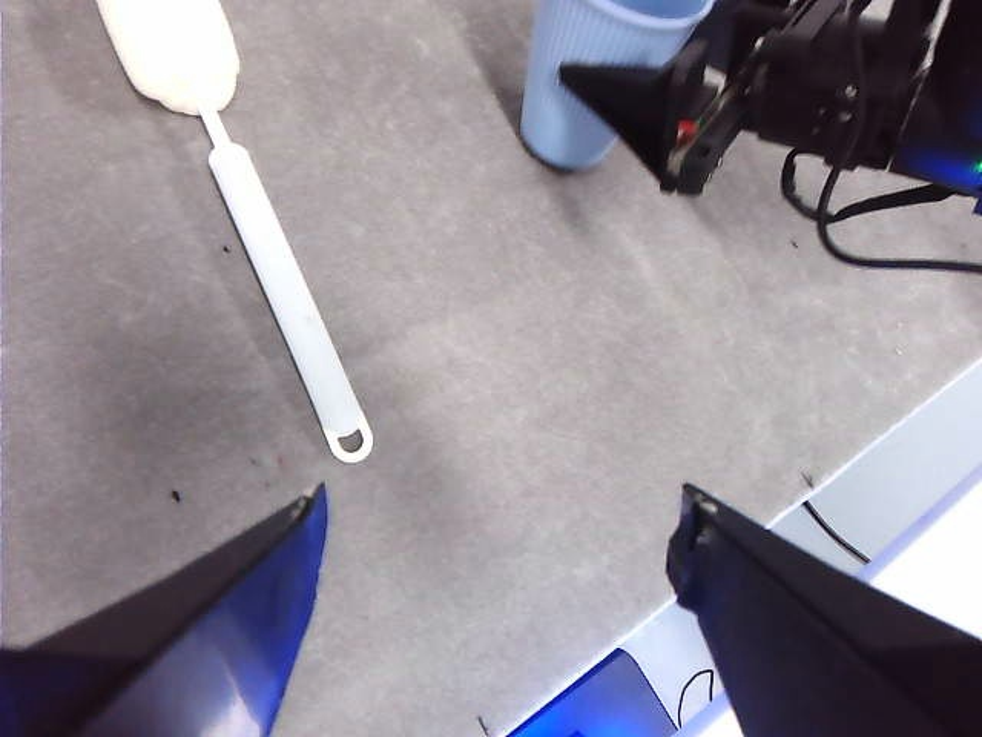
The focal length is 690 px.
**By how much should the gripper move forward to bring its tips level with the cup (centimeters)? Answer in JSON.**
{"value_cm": 24.9}

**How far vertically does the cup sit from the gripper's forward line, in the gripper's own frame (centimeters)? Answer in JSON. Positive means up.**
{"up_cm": 10.5}

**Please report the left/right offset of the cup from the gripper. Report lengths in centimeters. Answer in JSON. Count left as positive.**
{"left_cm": -3.9}

